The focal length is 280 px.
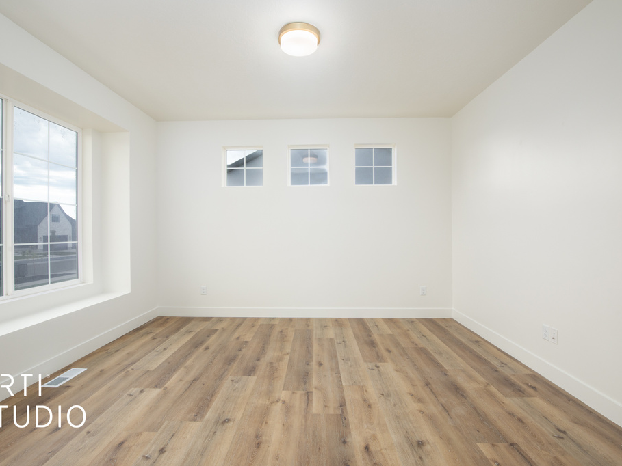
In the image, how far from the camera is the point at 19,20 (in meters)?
1.99

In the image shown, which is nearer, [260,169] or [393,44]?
[393,44]

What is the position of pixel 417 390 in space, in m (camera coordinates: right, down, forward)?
(0.79, 1.17, 2.14)

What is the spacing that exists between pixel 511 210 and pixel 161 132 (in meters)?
4.40

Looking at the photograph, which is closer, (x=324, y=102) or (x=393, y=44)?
(x=393, y=44)

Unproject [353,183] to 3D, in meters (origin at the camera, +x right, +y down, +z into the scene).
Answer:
(0.58, -0.69, 3.95)

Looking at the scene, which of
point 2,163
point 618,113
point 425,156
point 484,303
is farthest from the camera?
point 425,156

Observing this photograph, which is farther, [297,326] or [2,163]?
[297,326]

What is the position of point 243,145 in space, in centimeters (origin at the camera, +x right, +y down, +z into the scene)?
(-96, -123, 396)

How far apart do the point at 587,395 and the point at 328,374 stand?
1.78 metres

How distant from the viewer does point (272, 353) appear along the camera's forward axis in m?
2.76

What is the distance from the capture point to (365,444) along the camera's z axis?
1588 mm

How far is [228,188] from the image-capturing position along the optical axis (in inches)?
155

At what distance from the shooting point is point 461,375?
7.76 ft

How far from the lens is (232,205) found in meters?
3.96

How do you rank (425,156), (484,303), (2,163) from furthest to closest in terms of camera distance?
(425,156) > (484,303) > (2,163)

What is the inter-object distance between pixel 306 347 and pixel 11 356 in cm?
233

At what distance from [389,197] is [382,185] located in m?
0.19

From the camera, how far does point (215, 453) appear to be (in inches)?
58.8

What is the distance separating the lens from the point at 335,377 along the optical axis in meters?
2.31

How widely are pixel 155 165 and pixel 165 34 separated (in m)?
2.17

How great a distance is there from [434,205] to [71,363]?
441 cm

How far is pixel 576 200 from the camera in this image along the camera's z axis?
2.14m
